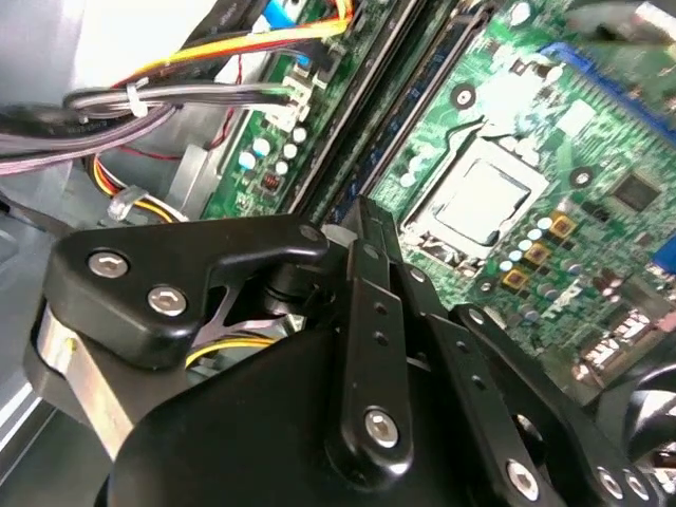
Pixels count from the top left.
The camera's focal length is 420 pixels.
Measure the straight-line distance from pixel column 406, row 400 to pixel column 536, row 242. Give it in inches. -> around 7.2 inches
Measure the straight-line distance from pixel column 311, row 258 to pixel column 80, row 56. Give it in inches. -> around 6.9 inches
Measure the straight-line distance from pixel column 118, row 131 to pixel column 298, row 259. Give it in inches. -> around 3.5 inches
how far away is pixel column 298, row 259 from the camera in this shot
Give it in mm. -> around 111 millimetres
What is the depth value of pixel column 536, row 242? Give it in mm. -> around 225 millimetres
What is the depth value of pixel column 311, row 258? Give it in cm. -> around 11.3 centimetres
